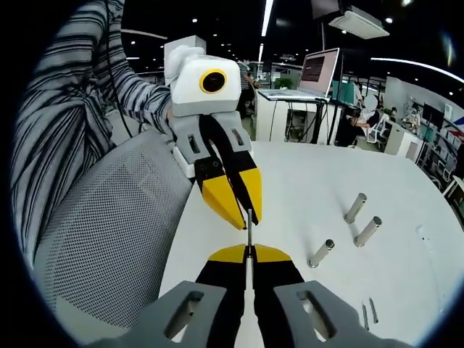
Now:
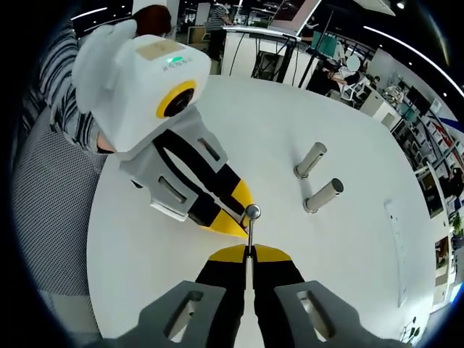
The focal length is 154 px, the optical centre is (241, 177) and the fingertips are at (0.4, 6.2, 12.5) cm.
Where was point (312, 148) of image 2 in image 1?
[356, 199]
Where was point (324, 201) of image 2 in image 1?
[369, 235]
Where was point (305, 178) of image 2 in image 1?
[353, 222]
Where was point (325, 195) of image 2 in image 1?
[369, 230]
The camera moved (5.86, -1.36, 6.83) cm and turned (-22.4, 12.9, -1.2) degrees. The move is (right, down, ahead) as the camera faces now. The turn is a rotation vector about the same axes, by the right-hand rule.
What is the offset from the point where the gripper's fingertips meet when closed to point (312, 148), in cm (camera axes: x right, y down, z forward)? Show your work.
Match in image 1: (356, 199)
Lens distortion: too large to triangulate
Estimated depth ≈ 19.1 cm
Right of the camera ≈ 9.6 cm
Down from the camera ≈ -3.9 cm
Offset = (right, down, depth) - fingertips = (9.6, -3.9, 19.1) - (0.4, 6.2, 12.5) = (9.2, -10.1, 6.6) cm
Between the fingers? no
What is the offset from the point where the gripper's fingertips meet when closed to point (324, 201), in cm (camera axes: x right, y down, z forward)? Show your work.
Match in image 1: (369, 235)
Lens distortion: too large to triangulate
Estimated depth ≈ 17.2 cm
Right of the camera ≈ 10.4 cm
Down from the camera ≈ 3.1 cm
Offset = (right, down, depth) - fingertips = (10.4, 3.1, 17.2) - (0.4, 6.2, 12.5) = (10.0, -3.1, 4.7) cm
Between the fingers? no
